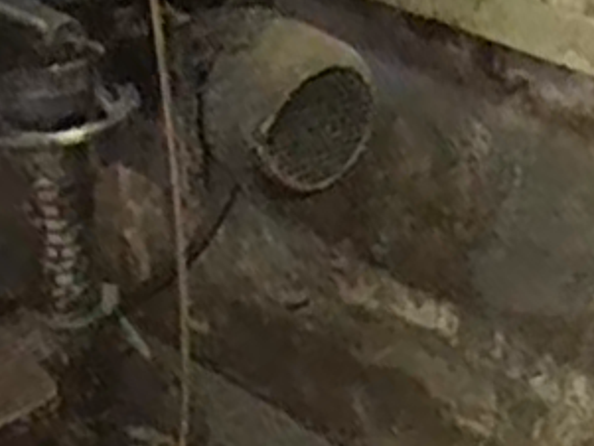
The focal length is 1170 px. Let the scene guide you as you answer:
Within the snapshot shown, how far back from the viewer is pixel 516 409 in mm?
1817

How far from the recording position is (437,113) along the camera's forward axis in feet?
5.626

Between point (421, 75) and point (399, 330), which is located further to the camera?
point (399, 330)

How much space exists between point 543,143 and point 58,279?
2.287 feet

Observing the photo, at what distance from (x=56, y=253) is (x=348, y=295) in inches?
33.93

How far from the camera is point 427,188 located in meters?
1.819

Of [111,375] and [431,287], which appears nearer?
[111,375]

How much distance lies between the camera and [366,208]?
76.82 inches

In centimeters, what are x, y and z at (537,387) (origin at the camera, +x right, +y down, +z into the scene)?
(37.0, 25.4, 177.4)

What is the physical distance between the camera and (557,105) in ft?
5.040

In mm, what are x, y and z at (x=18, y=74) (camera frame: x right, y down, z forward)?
(-244, -132, 1103)

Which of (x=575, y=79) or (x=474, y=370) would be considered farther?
(x=474, y=370)

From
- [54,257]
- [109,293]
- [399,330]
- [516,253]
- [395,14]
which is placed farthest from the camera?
[399,330]

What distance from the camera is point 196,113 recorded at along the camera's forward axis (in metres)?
1.217

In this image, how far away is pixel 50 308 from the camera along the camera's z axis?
129.8 centimetres

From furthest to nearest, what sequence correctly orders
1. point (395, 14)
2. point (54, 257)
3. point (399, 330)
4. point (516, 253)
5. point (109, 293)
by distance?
1. point (399, 330)
2. point (516, 253)
3. point (395, 14)
4. point (109, 293)
5. point (54, 257)

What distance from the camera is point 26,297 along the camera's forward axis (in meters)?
1.285

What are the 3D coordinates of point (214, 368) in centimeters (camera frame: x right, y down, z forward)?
(-15.4, 27.5, 225.8)

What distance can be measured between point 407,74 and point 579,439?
2.002ft

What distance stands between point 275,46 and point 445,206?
65.9cm

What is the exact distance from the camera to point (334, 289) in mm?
2067

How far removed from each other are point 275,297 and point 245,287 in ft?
0.380

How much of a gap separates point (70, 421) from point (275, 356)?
87.1 cm
